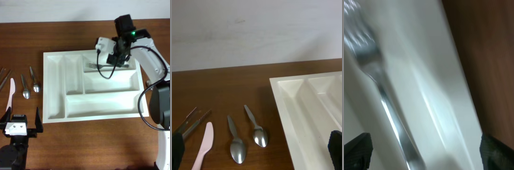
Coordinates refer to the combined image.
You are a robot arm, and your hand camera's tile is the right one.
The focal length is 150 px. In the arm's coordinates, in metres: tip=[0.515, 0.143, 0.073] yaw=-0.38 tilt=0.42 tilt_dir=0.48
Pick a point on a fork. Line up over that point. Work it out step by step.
Fork: pixel (382, 89)
Where the gripper would land: (405, 108)
Offset right in the image ~ -0.023 m
Offset up in the image ~ 0.022 m
Image right, in the arm's axes = (cos(yaw), sin(yaw)) = (cos(-0.38), sin(-0.38)) = (0.929, -0.371)
Image up, in the arm's axes = (-sin(yaw), cos(yaw)) = (0.371, 0.929)
Move = offset right * image right + offset up * image up = -0.023 * (0.929, -0.371) + 0.022 * (0.371, 0.929) = (-0.013, 0.029) m
New position = tip + move = (0.515, 0.143) + (-0.013, 0.029) = (0.502, 0.172) m
Distance to move = sqrt((-0.013)**2 + 0.029**2) = 0.032 m
Lined up already (within 0.02 m)? 0.032 >= 0.02, so no
